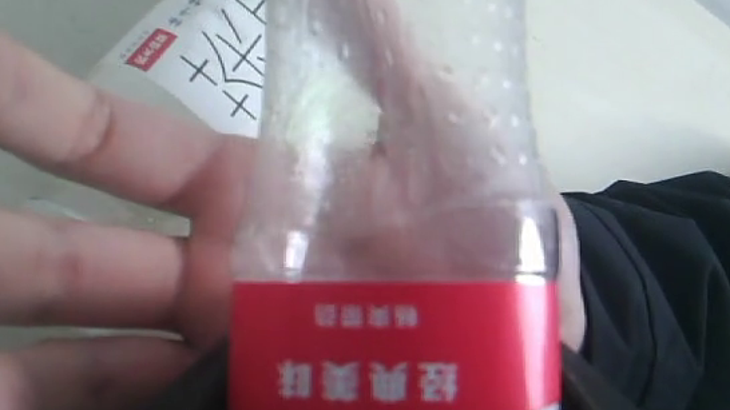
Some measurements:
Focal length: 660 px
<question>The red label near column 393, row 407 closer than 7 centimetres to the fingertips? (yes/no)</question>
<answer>Yes.</answer>
